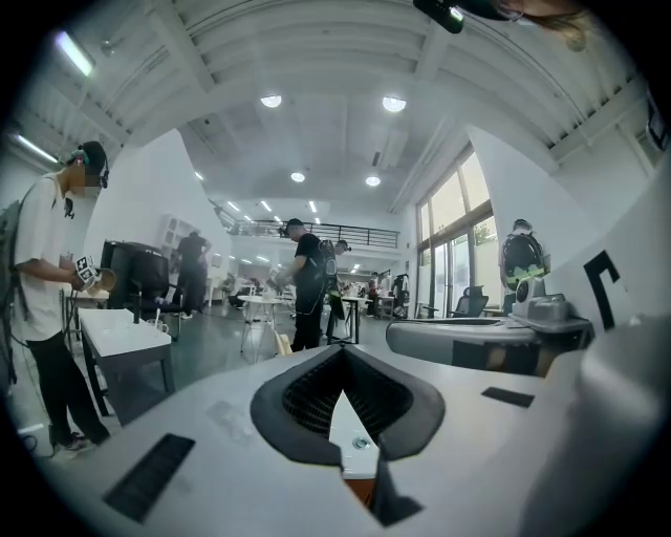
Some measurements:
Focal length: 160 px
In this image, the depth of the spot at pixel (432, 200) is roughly 4.55 m.
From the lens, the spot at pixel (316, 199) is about 7.12 m away.
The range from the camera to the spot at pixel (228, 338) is 1.82 m.
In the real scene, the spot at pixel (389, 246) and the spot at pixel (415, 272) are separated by 1.75 m, point to point.
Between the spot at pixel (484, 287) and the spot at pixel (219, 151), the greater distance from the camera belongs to the spot at pixel (219, 151).
